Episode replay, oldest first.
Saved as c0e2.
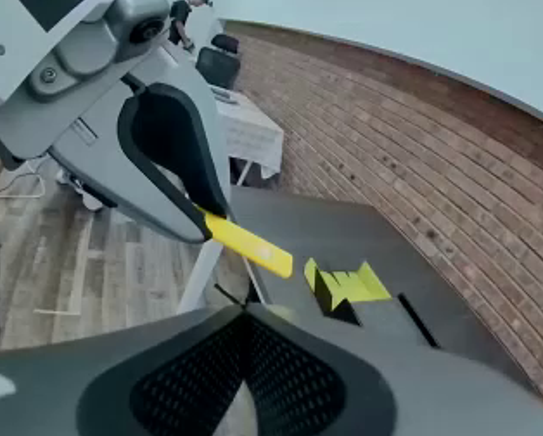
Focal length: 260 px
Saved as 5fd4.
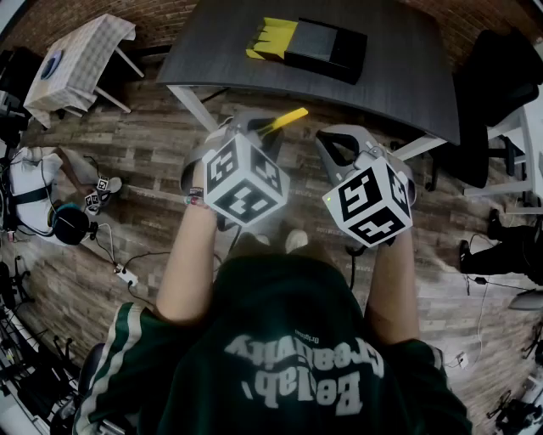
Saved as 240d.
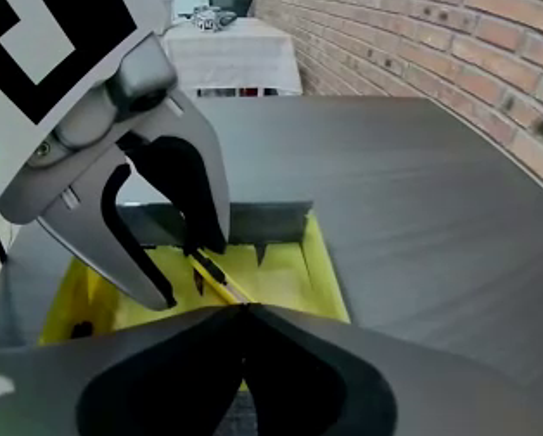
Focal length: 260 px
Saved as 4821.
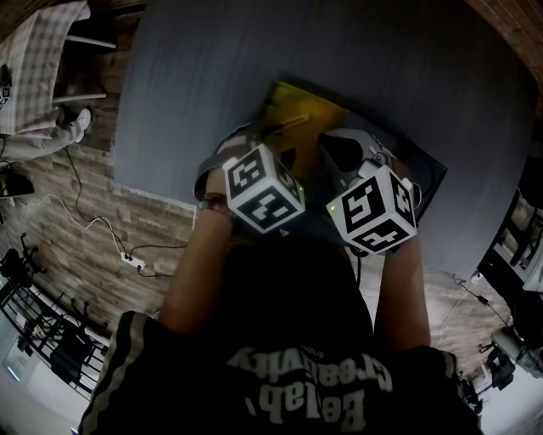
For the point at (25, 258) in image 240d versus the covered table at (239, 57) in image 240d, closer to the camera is the point at (25, 258) in image 240d.
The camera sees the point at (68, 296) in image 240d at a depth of 15.7 centimetres.
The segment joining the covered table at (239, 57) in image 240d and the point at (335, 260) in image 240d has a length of 112.5 centimetres.
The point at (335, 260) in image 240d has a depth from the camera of 25.1 centimetres.
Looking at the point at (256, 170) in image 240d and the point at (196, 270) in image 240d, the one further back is the point at (256, 170) in image 240d.
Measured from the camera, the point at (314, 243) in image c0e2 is 74.5 centimetres away.
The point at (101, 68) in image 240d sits 6.5 centimetres from the camera.
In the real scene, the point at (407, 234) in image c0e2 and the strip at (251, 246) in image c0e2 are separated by 109.4 centimetres, point to point.
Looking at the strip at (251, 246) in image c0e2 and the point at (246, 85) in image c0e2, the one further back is the point at (246, 85) in image c0e2.
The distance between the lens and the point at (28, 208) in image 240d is 7.7 centimetres.
